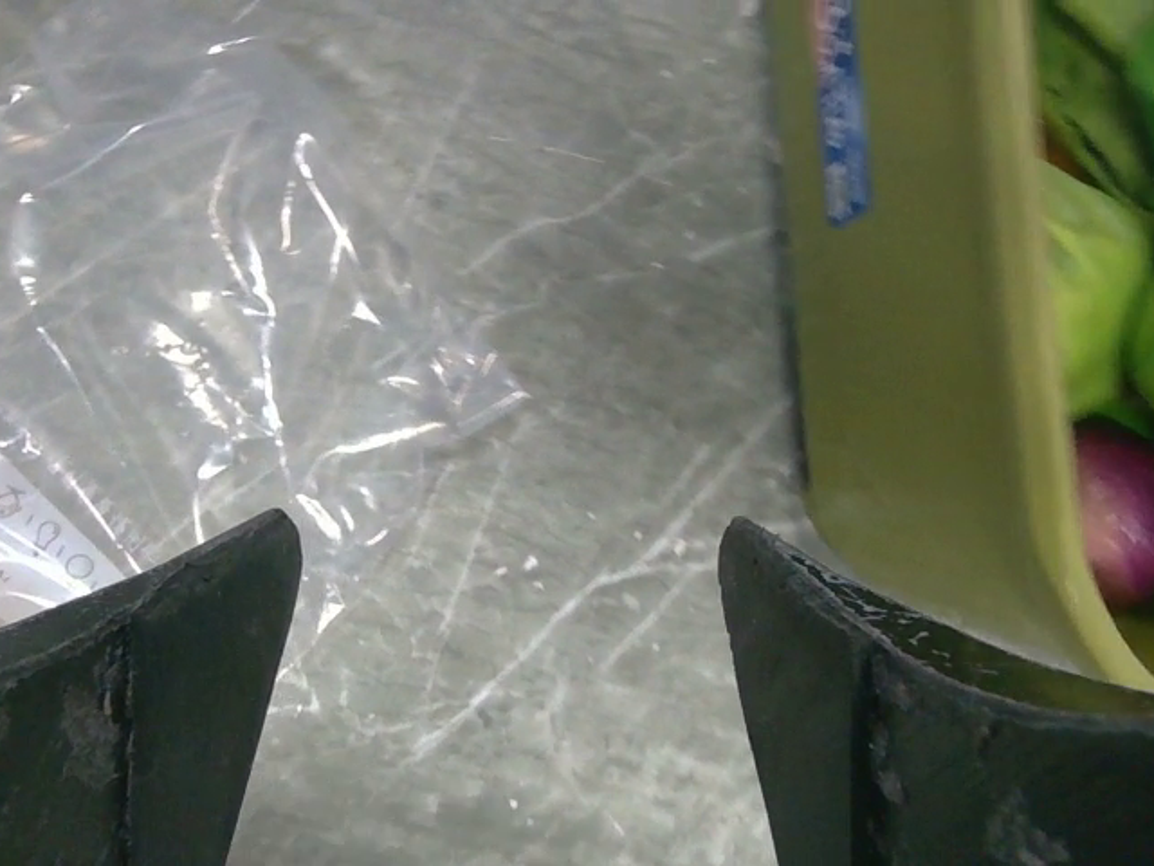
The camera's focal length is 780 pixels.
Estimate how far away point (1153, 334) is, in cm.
23.5
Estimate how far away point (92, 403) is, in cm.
30.5
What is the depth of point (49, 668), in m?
0.08
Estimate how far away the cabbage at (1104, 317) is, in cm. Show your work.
Real span ≈ 7.3 cm
Edges: (1093, 187), (1112, 401)
Span in the image = √((1112 - 1093)² + (401 - 187)²) = 215 px
Distance from the camera = focal length × real span / span in the image = 780 × 7.3 / 215 = 26.5 cm
